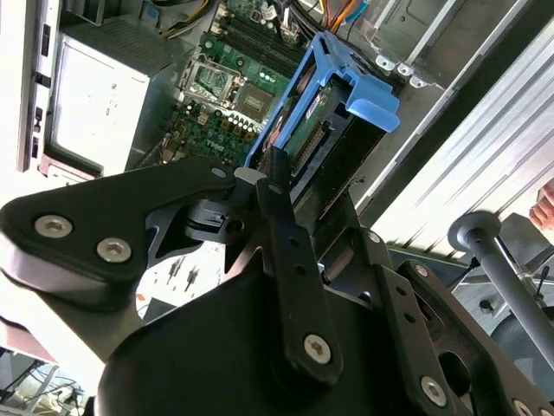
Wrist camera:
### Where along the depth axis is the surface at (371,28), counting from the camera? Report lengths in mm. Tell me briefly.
The surface at (371,28) lies at roughly 297 mm from the camera.

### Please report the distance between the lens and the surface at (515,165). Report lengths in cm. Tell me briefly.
Along the camera's viewing axis, the surface at (515,165) is 49.0 cm out.

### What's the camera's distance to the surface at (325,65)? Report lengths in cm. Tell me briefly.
The surface at (325,65) sits 14.2 cm from the camera.

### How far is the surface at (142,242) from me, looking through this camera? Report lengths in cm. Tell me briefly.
The surface at (142,242) appears at a camera distance of 7.4 cm.

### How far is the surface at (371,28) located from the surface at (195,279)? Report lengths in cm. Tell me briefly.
Between the surface at (371,28) and the surface at (195,279), the distance is 52.6 cm.

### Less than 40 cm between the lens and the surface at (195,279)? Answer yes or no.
no

